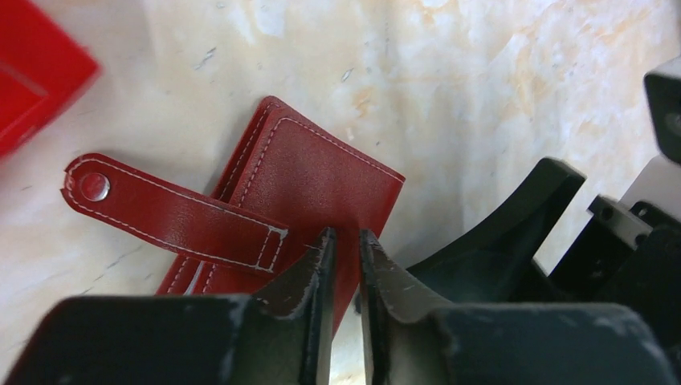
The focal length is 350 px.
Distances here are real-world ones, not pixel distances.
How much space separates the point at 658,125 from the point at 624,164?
21.6 centimetres

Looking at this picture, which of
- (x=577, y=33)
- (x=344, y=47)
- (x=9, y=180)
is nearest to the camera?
(x=9, y=180)

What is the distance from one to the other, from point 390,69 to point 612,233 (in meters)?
0.126

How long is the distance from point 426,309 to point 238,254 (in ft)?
0.272

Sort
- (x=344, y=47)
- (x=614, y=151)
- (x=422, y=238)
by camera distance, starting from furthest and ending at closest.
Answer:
(x=614, y=151)
(x=422, y=238)
(x=344, y=47)

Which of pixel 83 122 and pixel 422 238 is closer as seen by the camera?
pixel 83 122

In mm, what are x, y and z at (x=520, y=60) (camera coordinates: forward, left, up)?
(221, -112, 85)

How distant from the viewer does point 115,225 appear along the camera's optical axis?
0.389ft

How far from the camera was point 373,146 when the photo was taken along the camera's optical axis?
17.6 cm

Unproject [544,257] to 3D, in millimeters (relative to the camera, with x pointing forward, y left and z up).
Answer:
(262, -151, -49)

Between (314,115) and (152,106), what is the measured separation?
0.065m

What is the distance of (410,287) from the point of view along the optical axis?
85 millimetres

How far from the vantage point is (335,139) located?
15.0cm

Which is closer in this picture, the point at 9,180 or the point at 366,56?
the point at 9,180

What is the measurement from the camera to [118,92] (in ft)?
0.400

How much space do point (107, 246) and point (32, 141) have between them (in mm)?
42

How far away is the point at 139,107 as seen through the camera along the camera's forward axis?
12.6cm

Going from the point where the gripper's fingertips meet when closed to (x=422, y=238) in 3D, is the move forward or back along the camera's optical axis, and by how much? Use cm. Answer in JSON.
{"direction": "forward", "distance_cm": 5.0}

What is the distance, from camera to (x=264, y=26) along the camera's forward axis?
143 mm

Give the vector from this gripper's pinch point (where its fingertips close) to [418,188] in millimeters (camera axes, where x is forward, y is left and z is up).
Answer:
(44, -40, 21)

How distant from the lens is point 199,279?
134mm

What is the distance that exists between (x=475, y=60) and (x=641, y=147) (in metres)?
0.227

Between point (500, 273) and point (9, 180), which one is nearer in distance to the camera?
point (9, 180)

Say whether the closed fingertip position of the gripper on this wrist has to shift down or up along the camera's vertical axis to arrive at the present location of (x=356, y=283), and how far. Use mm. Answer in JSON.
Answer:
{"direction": "down", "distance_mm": 23}

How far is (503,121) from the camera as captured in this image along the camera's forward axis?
22.0cm

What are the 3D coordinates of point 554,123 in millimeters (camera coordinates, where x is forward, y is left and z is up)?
(246, -149, 49)

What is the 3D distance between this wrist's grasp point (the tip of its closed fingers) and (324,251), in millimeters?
36
